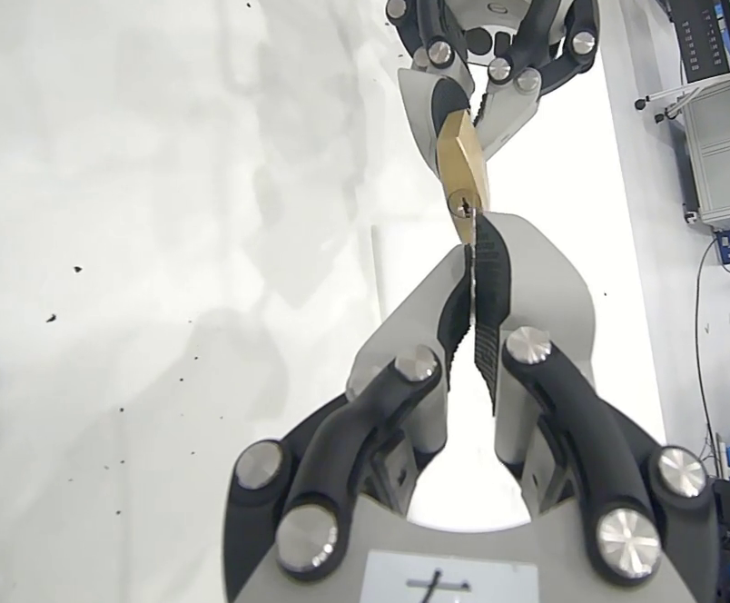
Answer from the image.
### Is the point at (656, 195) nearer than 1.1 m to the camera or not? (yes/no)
No.

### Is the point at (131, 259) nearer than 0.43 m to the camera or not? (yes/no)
Yes.

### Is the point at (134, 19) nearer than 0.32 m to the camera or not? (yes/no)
Yes.

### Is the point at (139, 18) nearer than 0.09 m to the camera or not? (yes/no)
No.

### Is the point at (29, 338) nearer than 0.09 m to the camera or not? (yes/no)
No.

